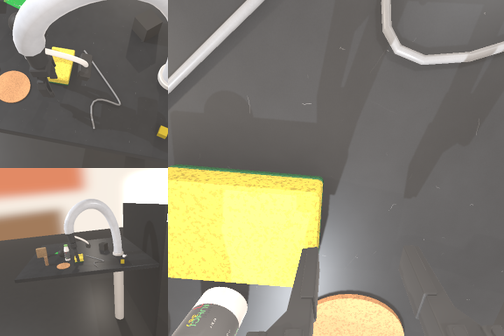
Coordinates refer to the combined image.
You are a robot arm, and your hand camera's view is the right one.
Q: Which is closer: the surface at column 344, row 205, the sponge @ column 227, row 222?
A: the sponge @ column 227, row 222
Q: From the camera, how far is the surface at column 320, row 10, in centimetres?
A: 10.4 centimetres
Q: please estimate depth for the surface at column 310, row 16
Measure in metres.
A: 0.105 metres
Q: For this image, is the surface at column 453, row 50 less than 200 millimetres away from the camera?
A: yep
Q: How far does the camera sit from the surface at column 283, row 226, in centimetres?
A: 10.8 centimetres
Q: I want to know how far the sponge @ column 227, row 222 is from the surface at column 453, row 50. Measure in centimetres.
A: 16.8 centimetres
